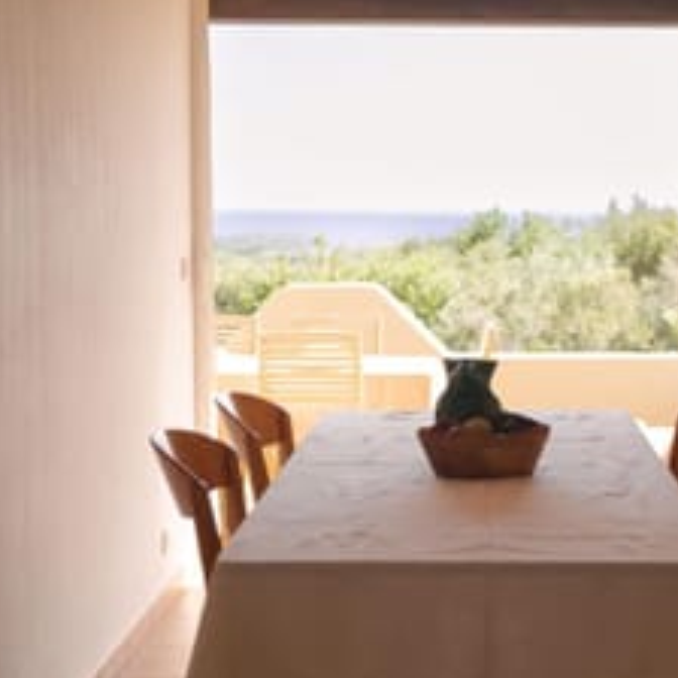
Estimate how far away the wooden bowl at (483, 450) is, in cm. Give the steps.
Endpoints: (417, 439), (550, 432)
Physical size ≈ 28.7 cm
Size in the image = √((550 - 417)² + (439 - 432)²) = 133 px
Focal length ≈ 1400 px
Depth = focal length · physical size / size in the image = 1400 · 28.7 / 133 = 302.1 cm
